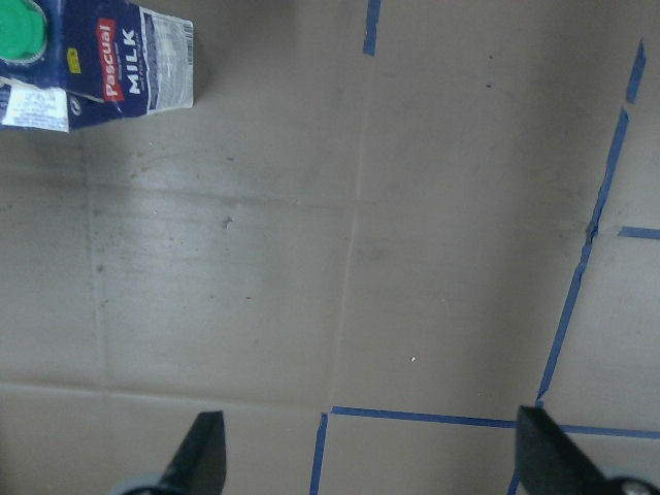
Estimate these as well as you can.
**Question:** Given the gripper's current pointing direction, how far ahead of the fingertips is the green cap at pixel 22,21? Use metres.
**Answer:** 0.087 m

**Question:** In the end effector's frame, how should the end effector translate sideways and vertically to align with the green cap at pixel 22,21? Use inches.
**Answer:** 6.4 in to the left, 6.2 in up

